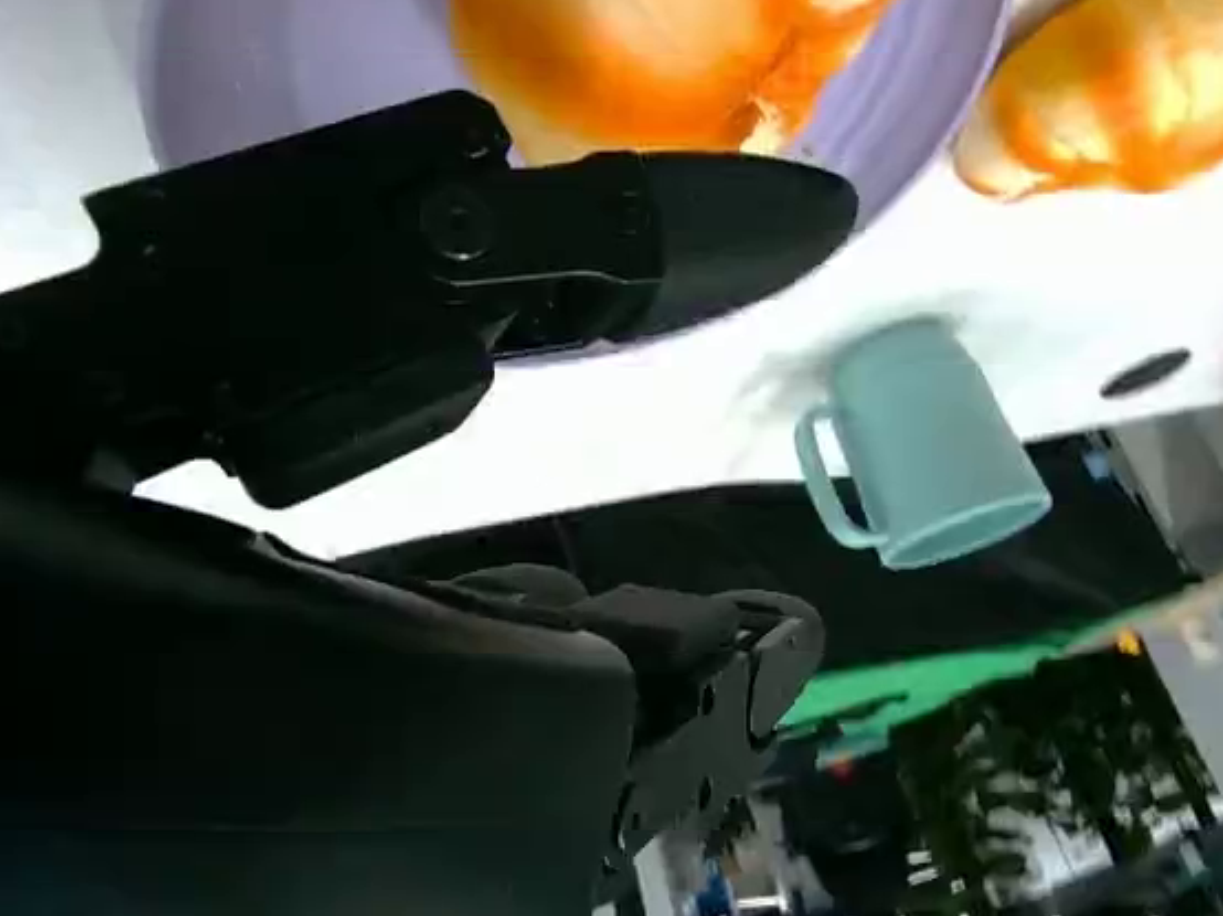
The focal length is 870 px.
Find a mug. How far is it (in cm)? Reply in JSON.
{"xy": [945, 475], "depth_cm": 36.7}
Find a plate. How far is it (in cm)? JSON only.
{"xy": [292, 20], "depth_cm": 17.9}
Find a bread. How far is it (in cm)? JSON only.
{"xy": [1186, 65], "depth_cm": 22.7}
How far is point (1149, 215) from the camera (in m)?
0.366
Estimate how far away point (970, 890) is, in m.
3.779
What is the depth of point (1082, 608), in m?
0.937
